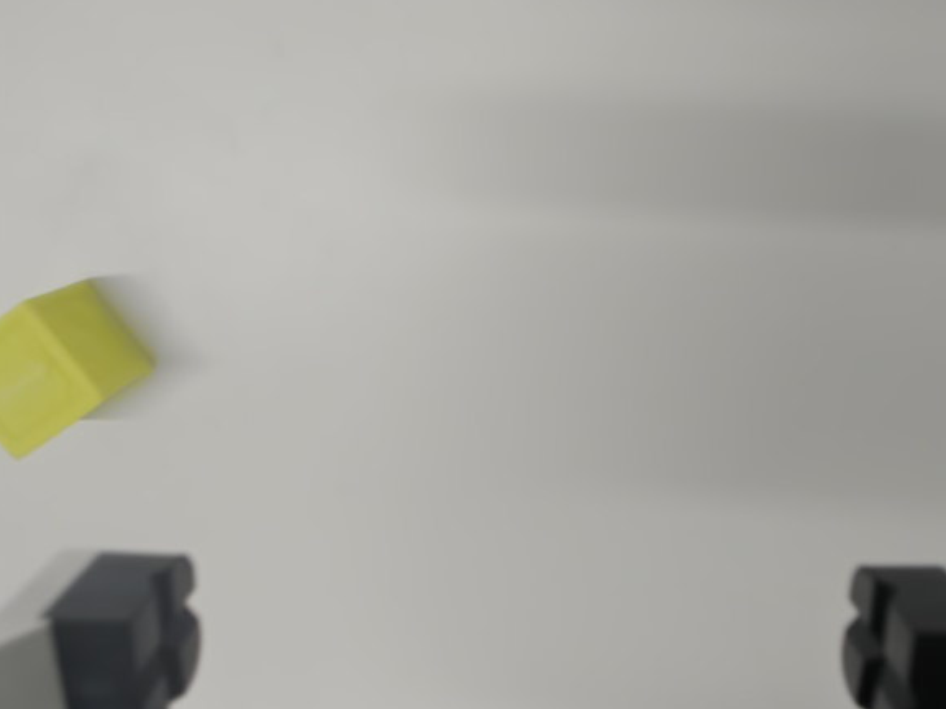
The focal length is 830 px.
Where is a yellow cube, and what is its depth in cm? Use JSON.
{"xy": [66, 352], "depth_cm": 36.9}
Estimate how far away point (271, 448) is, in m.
0.43
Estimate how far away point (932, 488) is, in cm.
42.9
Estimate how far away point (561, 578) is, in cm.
44.8
